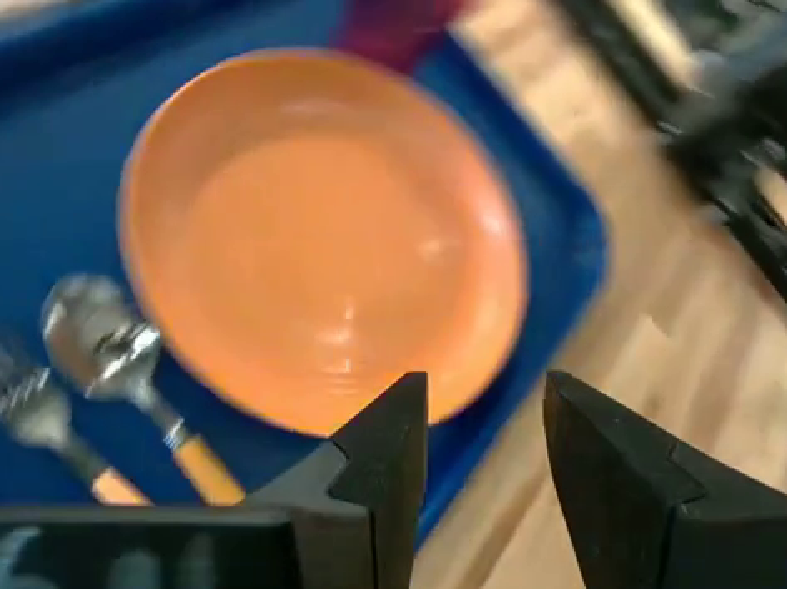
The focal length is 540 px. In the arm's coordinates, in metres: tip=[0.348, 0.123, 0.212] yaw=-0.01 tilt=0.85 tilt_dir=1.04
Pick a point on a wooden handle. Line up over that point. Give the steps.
Wooden handle: at (203, 468)
Going straight down, the gripper lands at: (257, 468)
Error right in the picture ≈ -0.028 m
Error up in the picture ≈ -0.001 m
Picture right, in the arm's axes = (cos(yaw), sin(yaw)) = (cos(-0.01), sin(-0.01)) = (1.000, -0.010)
Picture up, in the arm's axes = (-sin(yaw), cos(yaw)) = (0.010, 1.000)
Move = error right × picture right + error up × picture up = -0.028 × (1.000, -0.010) + (-0.001) × (0.010, 1.000) = (-0.028, -0.001) m
Goal = tip + move = (0.348, 0.123) + (-0.028, -0.001) = (0.320, 0.122) m
Distance to move = √((-0.028)² + (-0.001)²) = 0.028 m
Lined up before moving (within 0.02 m)? 0.028 ≥ 0.02, so no
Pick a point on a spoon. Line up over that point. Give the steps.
Spoon: at (103, 343)
Going straight down, the gripper lands at: (257, 468)
Error right in the picture ≈ -0.085 m
Error up in the picture ≈ 0.058 m
Picture right, in the arm's axes = (cos(yaw), sin(yaw)) = (cos(-0.01), sin(-0.01)) = (1.000, -0.010)
Picture up, in the arm's axes = (-sin(yaw), cos(yaw)) = (0.010, 1.000)
Move = error right × picture right + error up × picture up = -0.085 × (1.000, -0.010) + 0.058 × (0.010, 1.000) = (-0.084, 0.059) m
Goal = tip + move = (0.348, 0.123) + (-0.084, 0.059) = (0.264, 0.182) m
Distance to move = √((-0.084)² + 0.059²) = 0.103 m
Lined up before moving (within 0.02 m)? 0.103 ≥ 0.02, so no
